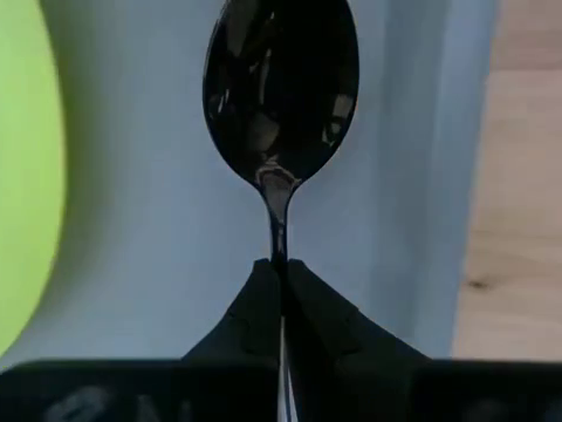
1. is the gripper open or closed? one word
closed
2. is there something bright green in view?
yes, at the left edge
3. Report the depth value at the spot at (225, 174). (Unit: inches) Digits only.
4.6
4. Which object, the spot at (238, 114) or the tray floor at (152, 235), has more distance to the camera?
tray floor at (152, 235)
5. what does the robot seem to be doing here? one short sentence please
it seems to be picking up or putting down a spoon.
